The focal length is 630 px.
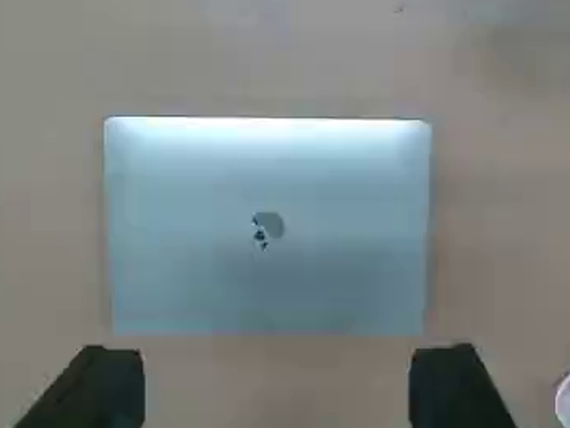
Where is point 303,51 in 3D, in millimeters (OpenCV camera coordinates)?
(17, -151, 569)

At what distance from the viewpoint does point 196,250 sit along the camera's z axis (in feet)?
2.003

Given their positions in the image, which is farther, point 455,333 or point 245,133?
point 455,333

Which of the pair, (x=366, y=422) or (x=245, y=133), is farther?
(x=366, y=422)

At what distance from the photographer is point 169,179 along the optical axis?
594 millimetres

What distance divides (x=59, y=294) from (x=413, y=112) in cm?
38.7

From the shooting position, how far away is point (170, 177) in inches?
23.38

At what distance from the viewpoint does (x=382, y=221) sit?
23.51 inches

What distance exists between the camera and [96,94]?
585mm

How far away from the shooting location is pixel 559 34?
1.828 ft

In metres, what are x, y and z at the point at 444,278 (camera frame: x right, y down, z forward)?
(0.158, 0.063, 0.619)

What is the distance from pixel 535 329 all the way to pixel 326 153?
0.280m

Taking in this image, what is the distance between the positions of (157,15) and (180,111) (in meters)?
0.089

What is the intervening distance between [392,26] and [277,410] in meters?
0.397

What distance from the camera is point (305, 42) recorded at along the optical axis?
567mm

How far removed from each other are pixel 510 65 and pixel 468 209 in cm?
14.3

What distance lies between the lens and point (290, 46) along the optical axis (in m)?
0.568

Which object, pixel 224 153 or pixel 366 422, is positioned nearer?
pixel 224 153

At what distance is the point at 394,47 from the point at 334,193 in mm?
147

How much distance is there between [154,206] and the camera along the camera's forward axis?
602 mm

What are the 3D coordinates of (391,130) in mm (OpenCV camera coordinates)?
(99, -78, 575)
